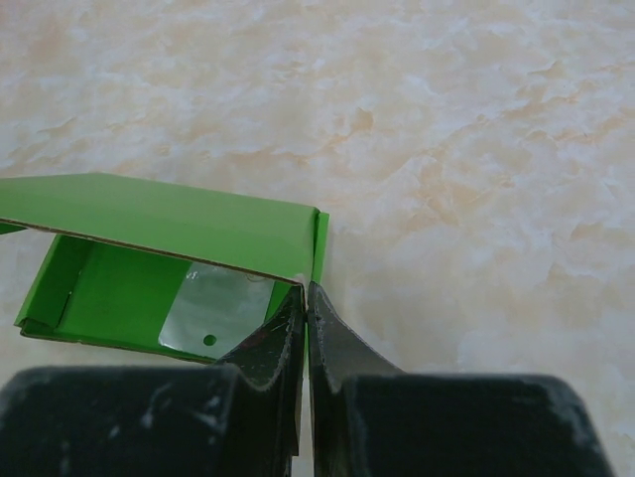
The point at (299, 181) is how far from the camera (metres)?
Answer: 0.24
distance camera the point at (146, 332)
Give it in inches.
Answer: 8
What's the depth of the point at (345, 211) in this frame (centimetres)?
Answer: 23
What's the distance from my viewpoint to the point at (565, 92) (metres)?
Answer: 0.26
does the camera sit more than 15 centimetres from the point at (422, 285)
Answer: yes
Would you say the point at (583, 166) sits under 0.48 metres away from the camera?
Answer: yes
